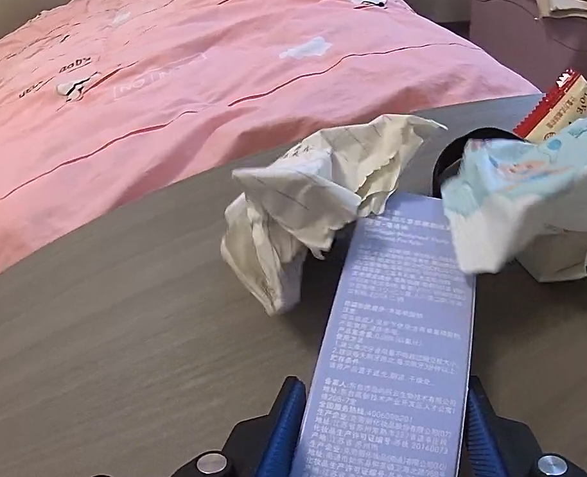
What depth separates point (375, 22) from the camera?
0.580 metres

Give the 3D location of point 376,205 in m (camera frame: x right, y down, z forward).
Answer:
(0.029, -0.012, 0.139)

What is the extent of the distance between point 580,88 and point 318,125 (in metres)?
0.267

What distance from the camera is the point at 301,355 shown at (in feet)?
0.469

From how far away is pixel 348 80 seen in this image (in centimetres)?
43.1

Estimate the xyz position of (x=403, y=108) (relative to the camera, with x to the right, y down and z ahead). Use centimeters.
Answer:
(11.1, -14.4, 40.1)

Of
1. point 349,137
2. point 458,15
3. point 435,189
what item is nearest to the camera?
point 349,137

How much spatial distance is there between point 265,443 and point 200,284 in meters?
0.099

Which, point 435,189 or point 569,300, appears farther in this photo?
point 435,189

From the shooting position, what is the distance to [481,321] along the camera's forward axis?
0.457ft

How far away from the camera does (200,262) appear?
180 mm

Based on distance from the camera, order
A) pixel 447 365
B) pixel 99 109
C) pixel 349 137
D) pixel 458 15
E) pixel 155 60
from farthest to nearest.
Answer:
pixel 458 15
pixel 155 60
pixel 99 109
pixel 349 137
pixel 447 365

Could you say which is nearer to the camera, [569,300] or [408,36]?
[569,300]

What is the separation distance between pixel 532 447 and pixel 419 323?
50mm

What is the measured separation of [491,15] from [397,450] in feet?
5.882

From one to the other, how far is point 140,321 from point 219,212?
67mm

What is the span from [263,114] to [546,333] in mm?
350

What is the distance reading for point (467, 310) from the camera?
4.33 inches

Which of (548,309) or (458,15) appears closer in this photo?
(548,309)

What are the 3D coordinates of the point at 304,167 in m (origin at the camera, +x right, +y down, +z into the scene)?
(0.003, -0.023, 0.127)

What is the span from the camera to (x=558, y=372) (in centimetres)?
11.9

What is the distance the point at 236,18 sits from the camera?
646 mm

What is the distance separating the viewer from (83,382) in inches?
5.92
